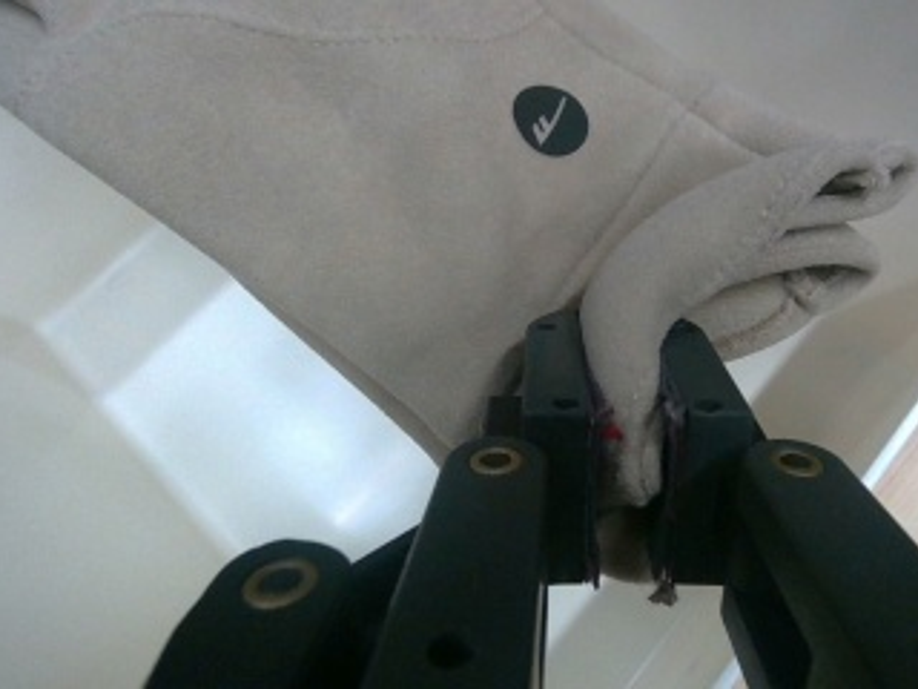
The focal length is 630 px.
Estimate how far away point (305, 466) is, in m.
0.224
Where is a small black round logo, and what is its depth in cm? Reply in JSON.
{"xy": [549, 113], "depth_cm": 15.0}
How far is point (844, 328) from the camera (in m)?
0.226
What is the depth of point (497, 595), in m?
0.053
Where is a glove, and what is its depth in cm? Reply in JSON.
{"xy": [451, 165], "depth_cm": 13.6}
